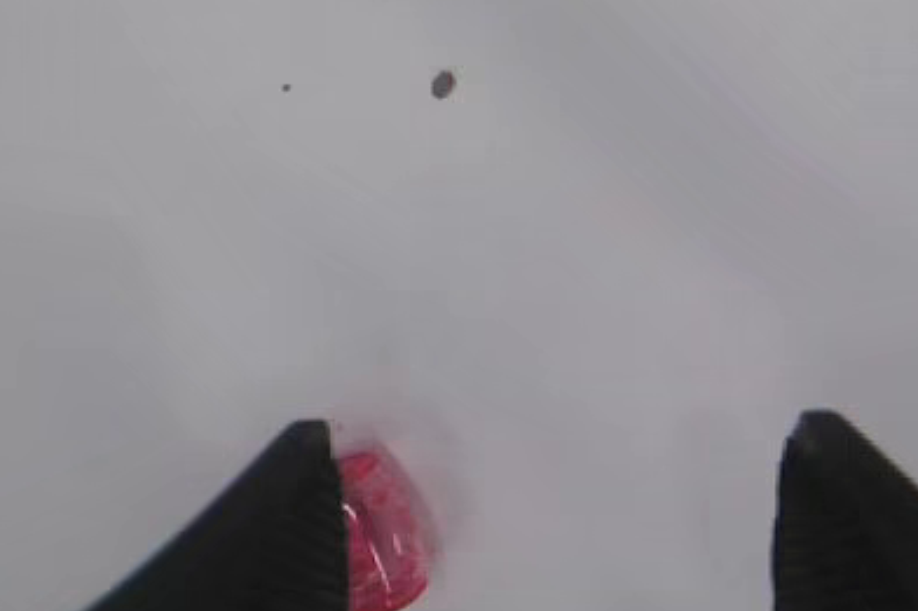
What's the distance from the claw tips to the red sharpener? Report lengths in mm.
About 168mm.
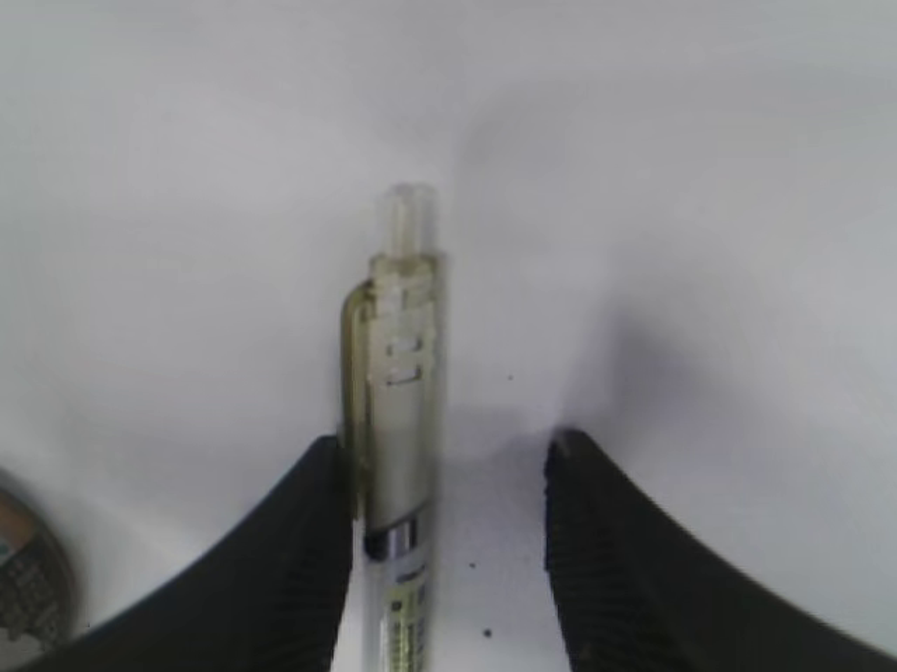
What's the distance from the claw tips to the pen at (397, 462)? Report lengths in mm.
About 11mm.
